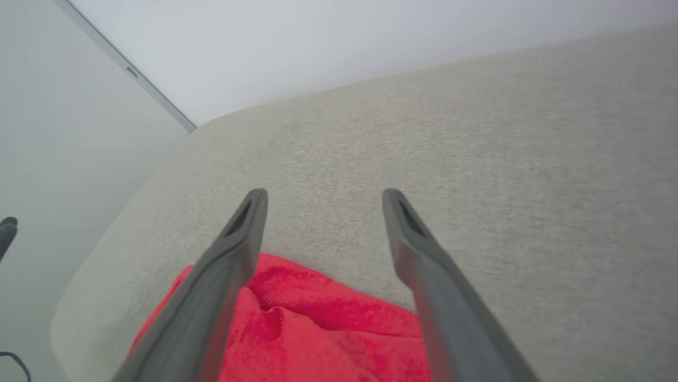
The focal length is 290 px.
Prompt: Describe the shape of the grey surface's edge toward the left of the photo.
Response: Curved and rounded

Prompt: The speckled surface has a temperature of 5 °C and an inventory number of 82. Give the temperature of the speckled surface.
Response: 5 °C

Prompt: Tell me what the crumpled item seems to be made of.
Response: It seems to be made of soft fabric.

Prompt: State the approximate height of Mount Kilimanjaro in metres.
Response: About 5,895 metres

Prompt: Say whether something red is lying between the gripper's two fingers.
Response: Yes, it is

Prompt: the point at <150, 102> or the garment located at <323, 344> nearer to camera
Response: garment located at <323, 344>

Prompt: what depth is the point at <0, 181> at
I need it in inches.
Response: 25.1

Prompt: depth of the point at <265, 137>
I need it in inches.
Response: 16.8

